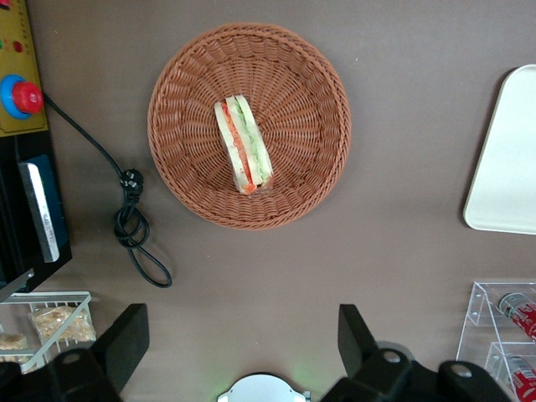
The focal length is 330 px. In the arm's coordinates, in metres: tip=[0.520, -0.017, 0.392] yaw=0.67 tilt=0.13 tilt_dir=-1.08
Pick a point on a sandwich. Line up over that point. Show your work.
Sandwich: pixel (239, 130)
Going straight down, the gripper lands at: (264, 183)
Gap right in the image ~ -0.035 m
Gap up in the image ~ 0.065 m
Image right, in the arm's axes = (cos(yaw), sin(yaw)) = (cos(0.67), sin(0.67)) = (0.784, 0.621)
Image up, in the arm's axes = (-sin(yaw), cos(yaw)) = (-0.621, 0.784)
Move = gap right * image right + gap up * image up = -0.035 * (0.784, 0.621) + 0.065 * (-0.621, 0.784) = (-0.068, 0.029) m
New position = tip + move = (0.520, -0.017) + (-0.068, 0.029) = (0.452, 0.012) m
Length of the move = sqrt((-0.068)**2 + 0.029**2) = 0.074 m
Lined up before the move (within 0.02 m)? 0.074 >= 0.02, so no
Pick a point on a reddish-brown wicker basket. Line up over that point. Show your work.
Reddish-brown wicker basket: pixel (293, 90)
Going straight down, the gripper lands at: (264, 183)
Gap right in the image ~ 0.042 m
Gap up in the image ~ 0.120 m
Image right, in the arm's axes = (cos(yaw), sin(yaw)) = (cos(0.67), sin(0.67)) = (0.784, 0.621)
Image up, in the arm's axes = (-sin(yaw), cos(yaw)) = (-0.621, 0.784)
Move = gap right * image right + gap up * image up = 0.042 * (0.784, 0.621) + 0.120 * (-0.621, 0.784) = (-0.042, 0.120) m
New position = tip + move = (0.520, -0.017) + (-0.042, 0.120) = (0.478, 0.103) m
Length of the move = sqrt((-0.042)**2 + 0.120**2) = 0.127 m
Lined up before the move (within 0.02 m)? 0.127 >= 0.02, so no
